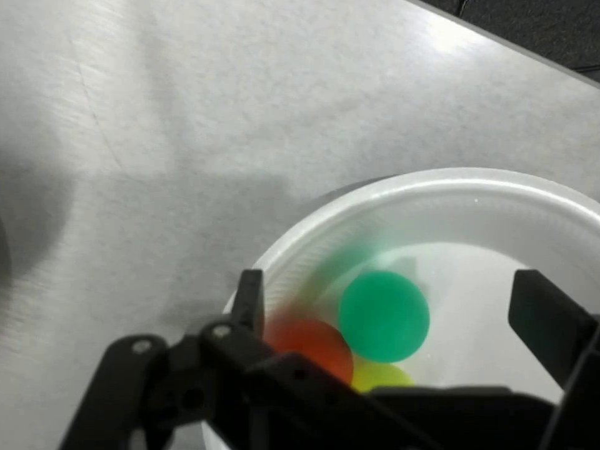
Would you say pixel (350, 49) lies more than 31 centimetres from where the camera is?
no

